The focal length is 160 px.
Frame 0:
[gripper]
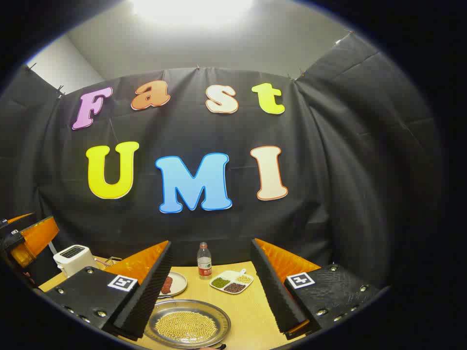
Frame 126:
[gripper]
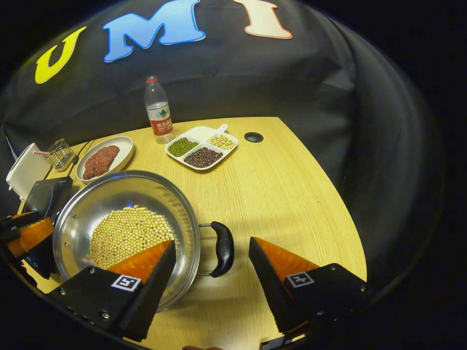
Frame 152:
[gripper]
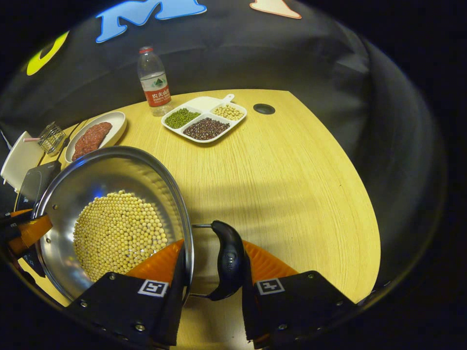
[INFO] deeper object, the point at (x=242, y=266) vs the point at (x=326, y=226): The point at (x=326, y=226).
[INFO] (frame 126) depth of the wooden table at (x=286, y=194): 0.294m.
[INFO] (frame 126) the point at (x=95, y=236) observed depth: 0.185m.
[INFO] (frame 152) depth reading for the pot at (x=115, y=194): 0.195m.
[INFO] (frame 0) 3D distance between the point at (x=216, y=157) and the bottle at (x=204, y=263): 0.541m.
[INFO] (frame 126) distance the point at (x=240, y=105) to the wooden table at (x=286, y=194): 0.391m.
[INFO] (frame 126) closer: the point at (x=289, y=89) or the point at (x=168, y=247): The point at (x=168, y=247).
